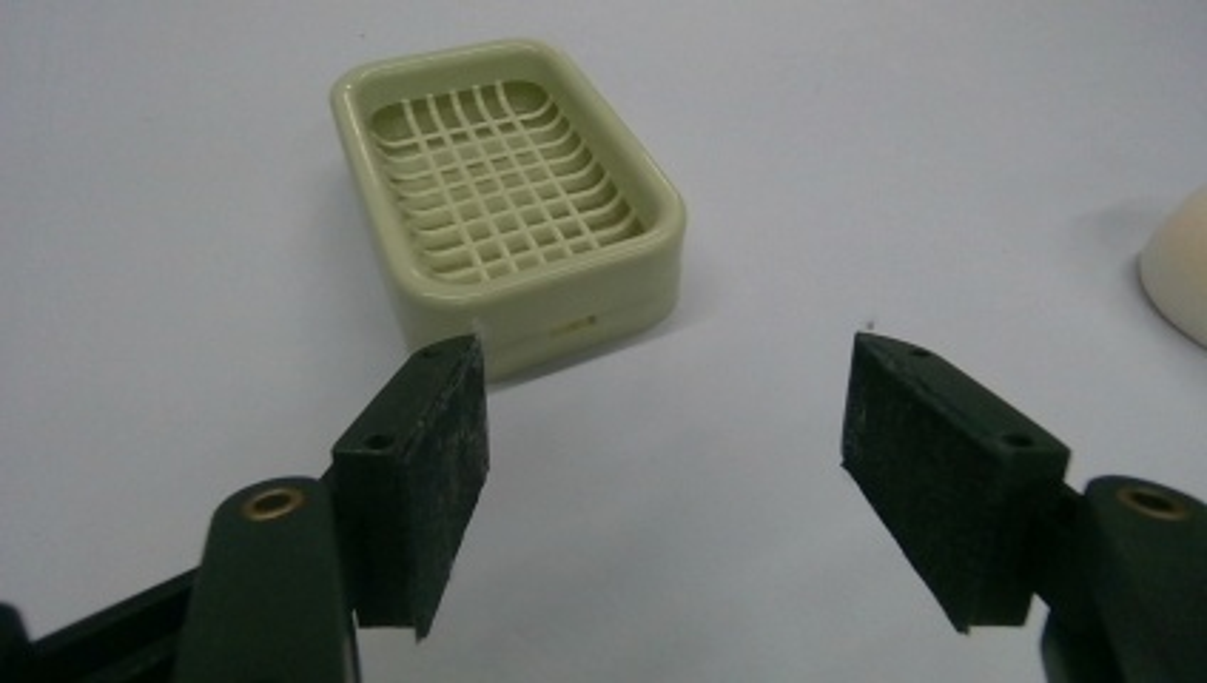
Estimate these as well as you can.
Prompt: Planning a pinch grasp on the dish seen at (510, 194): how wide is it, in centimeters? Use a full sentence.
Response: The estimated width of the dish seen at (510, 194) is 8.4 centimetres.

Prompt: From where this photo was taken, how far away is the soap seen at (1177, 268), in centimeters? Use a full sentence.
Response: The camera is separated from the soap seen at (1177, 268) by 19.5 centimetres.

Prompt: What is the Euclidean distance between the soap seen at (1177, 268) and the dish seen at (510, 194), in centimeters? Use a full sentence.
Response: The actual distance between the soap seen at (1177, 268) and the dish seen at (510, 194) is close to 21.4 centimetres.

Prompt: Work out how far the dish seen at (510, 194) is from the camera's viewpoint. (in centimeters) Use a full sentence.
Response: From where the picture was taken, the dish seen at (510, 194) is about 20.1 centimetres away.

